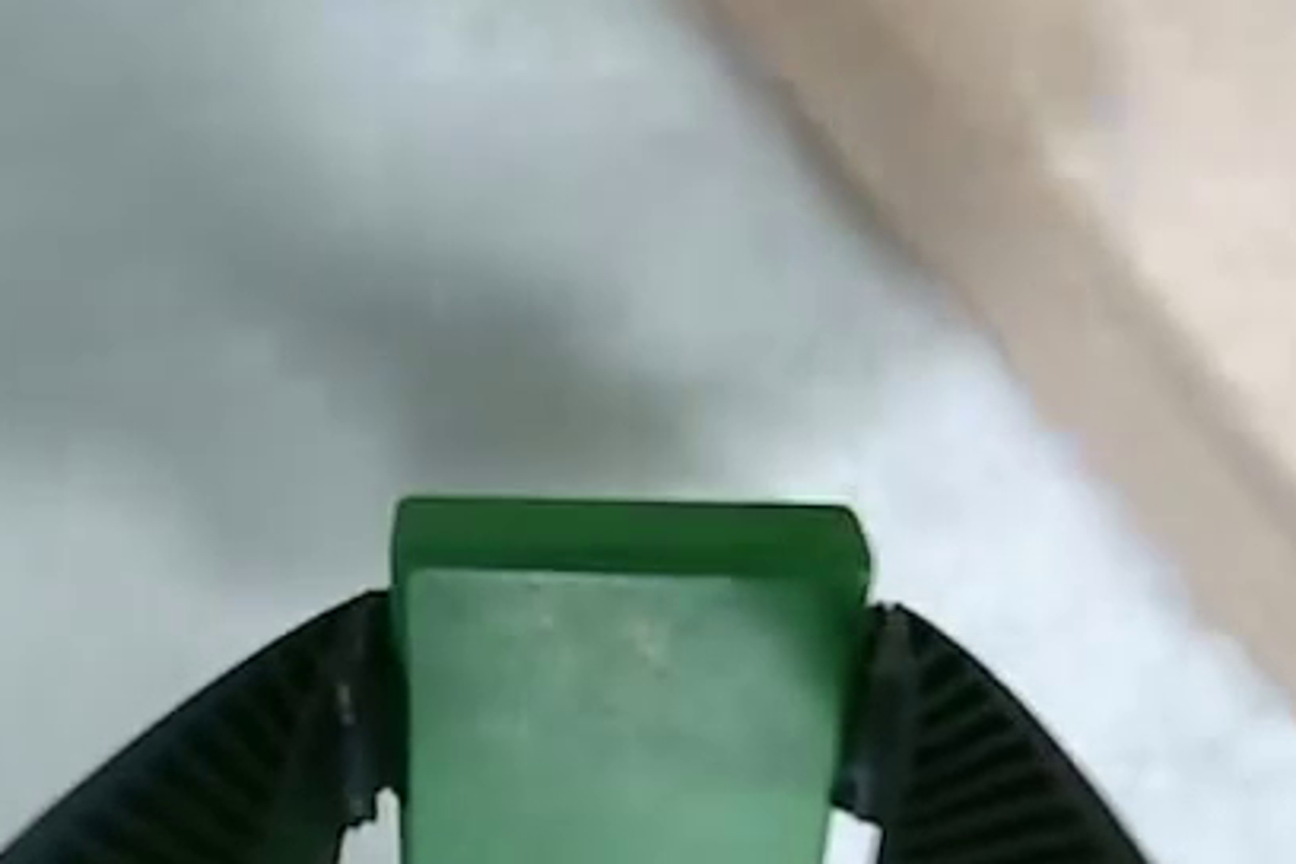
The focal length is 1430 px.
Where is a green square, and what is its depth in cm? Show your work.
Position in the image: (627, 694)
Endpoints: (399, 695), (866, 705)
Apparent size = sqrt((866 - 399)^2 + (705 - 695)^2) = 467 px
Real size: about 3.9 cm
Distance from the camera = focal length * real size / apparent size = 1430 * 3.9 / 467 = 11.9 cm
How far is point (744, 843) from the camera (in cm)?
12.5
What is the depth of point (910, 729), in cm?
10.7
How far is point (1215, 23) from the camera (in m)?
0.109
